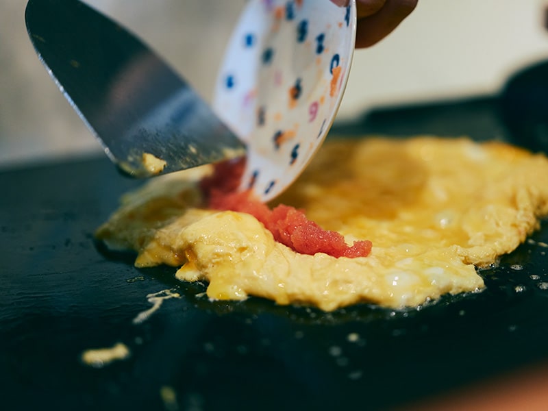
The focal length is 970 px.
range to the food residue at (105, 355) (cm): 36.3
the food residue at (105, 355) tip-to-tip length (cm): 1.8
